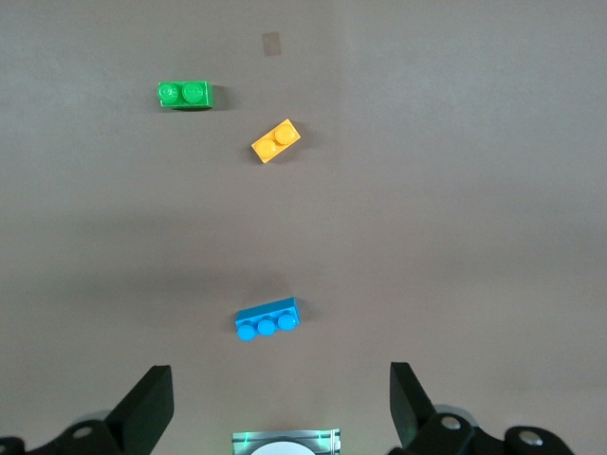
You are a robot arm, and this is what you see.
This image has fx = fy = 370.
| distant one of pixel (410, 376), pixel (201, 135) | Pixel (201, 135) |
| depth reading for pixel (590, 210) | 586 mm |
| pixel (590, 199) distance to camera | 581 mm |
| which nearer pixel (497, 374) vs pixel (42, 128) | Pixel (42, 128) |
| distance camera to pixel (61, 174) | 535 mm |
